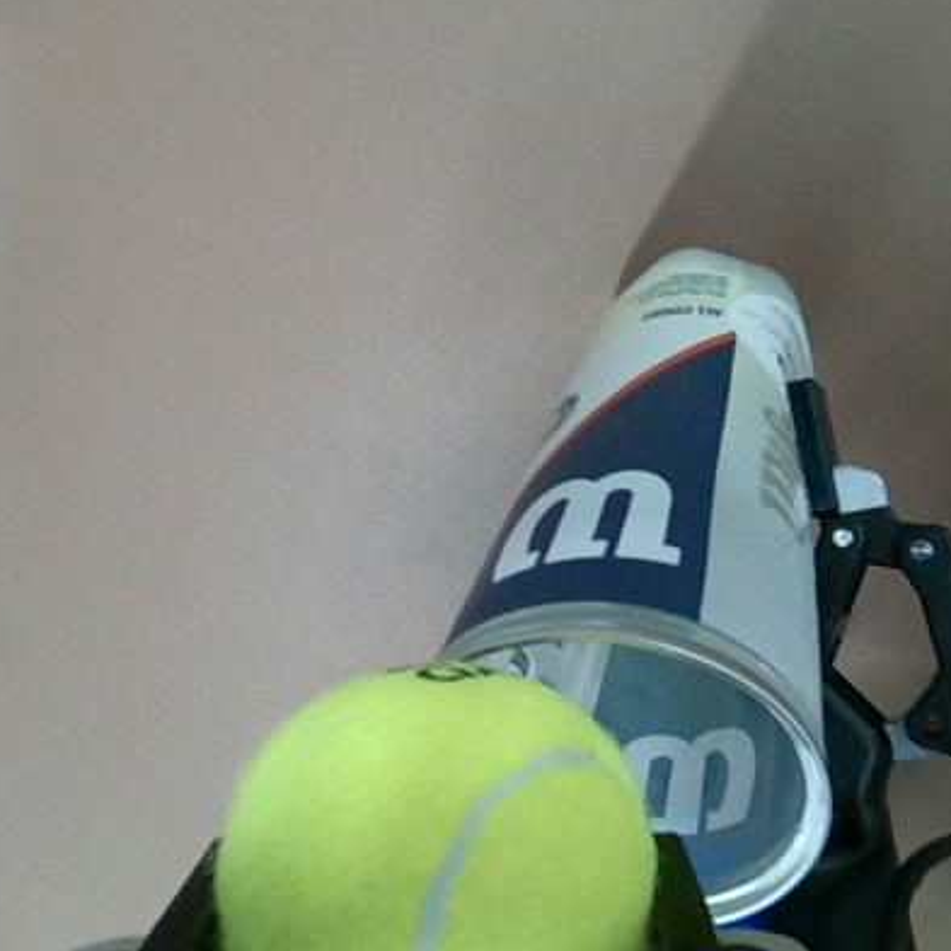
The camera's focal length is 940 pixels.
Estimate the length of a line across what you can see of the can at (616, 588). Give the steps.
Actual size ≈ 7.3 cm
Endpoints: (468, 595), (814, 581)
Size in the image = √((814 − 468)² + (595 − 581)²) = 346 px
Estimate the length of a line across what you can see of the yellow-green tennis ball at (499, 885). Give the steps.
Actual size ≈ 6.1 cm
Endpoints: (216, 885), (652, 885)
Size in the image = 652 − 216 = 436 px
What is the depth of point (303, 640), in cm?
45.6
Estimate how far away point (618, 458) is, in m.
0.20
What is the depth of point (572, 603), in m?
0.17
